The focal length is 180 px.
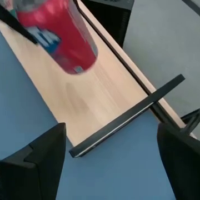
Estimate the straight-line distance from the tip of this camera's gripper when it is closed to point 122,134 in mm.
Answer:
315

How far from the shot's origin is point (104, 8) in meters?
0.93

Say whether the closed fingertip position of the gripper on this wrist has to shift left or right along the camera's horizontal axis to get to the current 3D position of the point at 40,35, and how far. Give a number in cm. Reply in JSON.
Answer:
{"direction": "left", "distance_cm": 7.6}

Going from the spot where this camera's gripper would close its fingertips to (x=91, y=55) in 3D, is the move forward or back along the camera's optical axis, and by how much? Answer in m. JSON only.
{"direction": "forward", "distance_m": 0.157}

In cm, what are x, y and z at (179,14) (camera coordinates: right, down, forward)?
(71.3, -77.4, 162.8)

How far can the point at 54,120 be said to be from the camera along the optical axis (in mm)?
420

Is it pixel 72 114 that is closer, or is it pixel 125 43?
pixel 72 114

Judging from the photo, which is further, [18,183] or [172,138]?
[172,138]

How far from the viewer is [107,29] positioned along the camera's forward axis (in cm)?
106.2

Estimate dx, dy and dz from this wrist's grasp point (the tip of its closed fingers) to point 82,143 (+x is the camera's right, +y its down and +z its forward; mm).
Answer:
(-31, 38, 125)

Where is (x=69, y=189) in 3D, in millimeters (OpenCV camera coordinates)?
(-64, 187, 375)

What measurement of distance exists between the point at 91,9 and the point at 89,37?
797 millimetres

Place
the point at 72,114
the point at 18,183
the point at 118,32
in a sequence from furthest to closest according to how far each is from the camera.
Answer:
the point at 118,32
the point at 72,114
the point at 18,183

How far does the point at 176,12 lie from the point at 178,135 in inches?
73.44

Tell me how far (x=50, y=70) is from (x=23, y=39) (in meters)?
0.11

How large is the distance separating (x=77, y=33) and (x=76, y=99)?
189 millimetres

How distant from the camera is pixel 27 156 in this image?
0.205ft

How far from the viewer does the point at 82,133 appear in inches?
14.61

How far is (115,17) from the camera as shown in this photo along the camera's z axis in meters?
0.96

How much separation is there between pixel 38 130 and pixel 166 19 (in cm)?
160.0

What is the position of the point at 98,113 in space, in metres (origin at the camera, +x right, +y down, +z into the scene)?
(-0.004, 0.028, 0.386)

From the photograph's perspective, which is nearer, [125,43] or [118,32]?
[118,32]

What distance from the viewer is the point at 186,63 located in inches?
57.35

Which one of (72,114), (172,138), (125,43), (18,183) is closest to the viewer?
(18,183)

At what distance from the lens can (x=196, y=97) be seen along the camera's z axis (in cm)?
136.3

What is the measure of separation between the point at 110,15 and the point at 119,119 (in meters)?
0.85

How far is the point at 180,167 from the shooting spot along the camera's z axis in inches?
3.21
